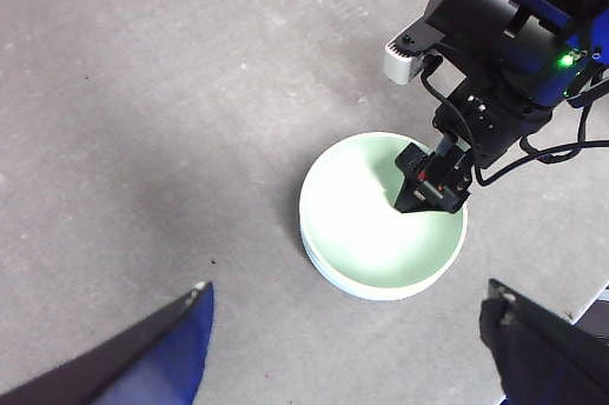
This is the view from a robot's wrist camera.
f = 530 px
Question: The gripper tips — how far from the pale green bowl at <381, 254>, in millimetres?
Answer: 353 mm

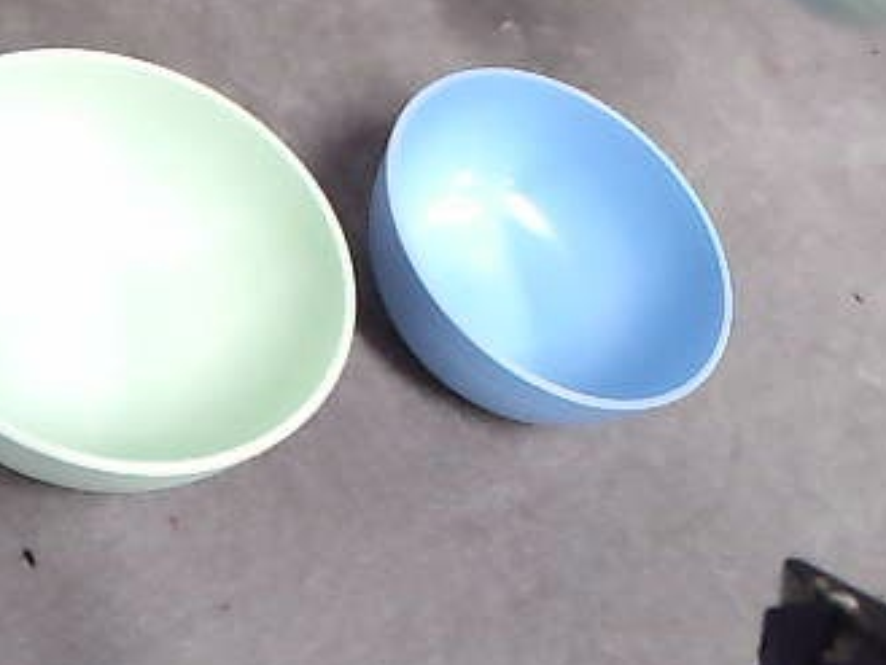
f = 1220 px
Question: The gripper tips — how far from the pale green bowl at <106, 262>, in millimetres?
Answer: 271 mm

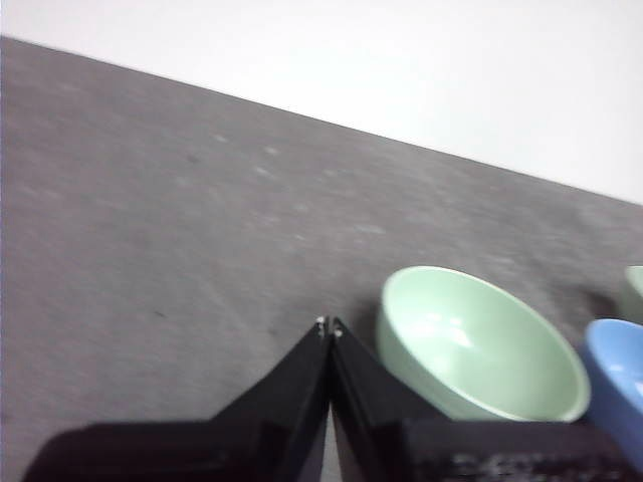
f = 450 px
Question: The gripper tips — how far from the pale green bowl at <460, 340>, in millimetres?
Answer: 244 mm

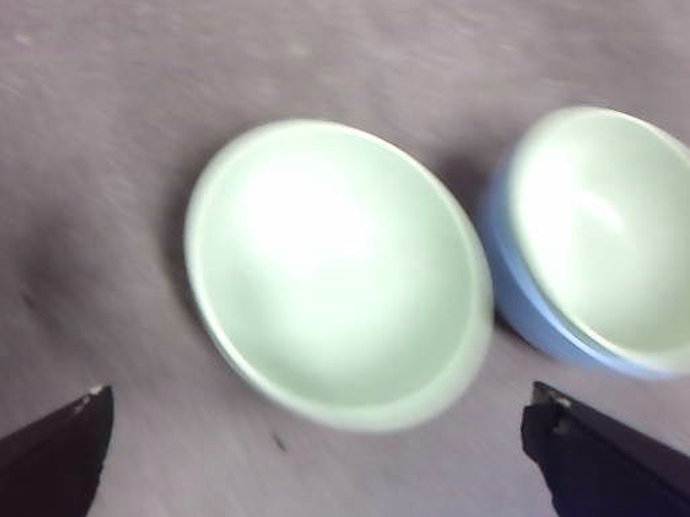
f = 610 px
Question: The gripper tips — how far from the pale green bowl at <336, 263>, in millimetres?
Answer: 187 mm

